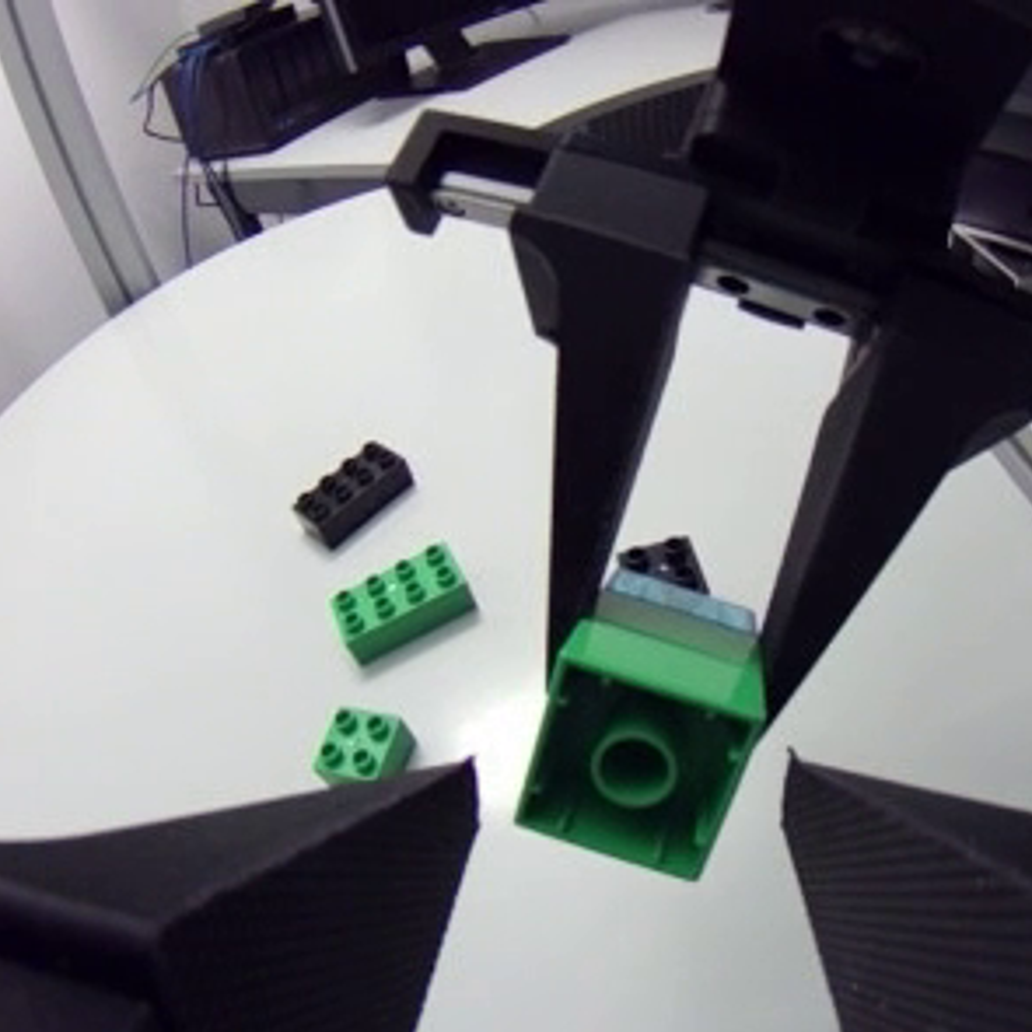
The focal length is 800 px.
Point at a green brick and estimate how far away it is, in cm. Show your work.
Location: (655, 715)
Endpoints: (543, 724), (740, 773)
Span in the image = √((740 - 543)² + (773 - 724)²) = 203 px
Physical span ≈ 3.1 cm
Depth = focal length × physical span / span in the image = 800 × 3.1 / 203 = 12.2 cm
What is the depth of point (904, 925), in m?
0.065
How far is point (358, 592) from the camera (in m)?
0.361
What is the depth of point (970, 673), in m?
0.309
